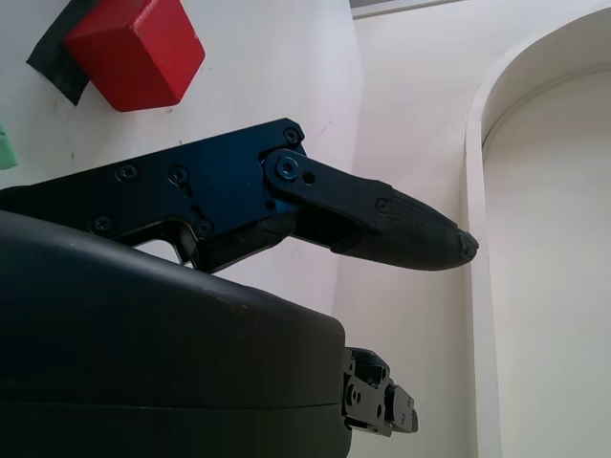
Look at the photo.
Question: Is point 278,35 out past 32 cm from the camera?
Answer: Yes.

Question: Okay, point 540,220 versus point 431,395: which one's closer to the camera?
Answer: Point 431,395.

Question: how far away is point 413,379 from the camera in this shot
[cm]
Answer: About 58.1 cm.

Question: which one is more distant point 472,428 or point 437,341
Answer: Point 437,341.

Question: Depth to point 109,24, please. [cm]
Answer: About 18.9 cm.

Question: Point 437,341 and point 109,24: distance in cm?
Answer: About 58.6 cm.

Question: Distance from point 431,395 to point 472,428 in cm?
Answer: About 9.5 cm.

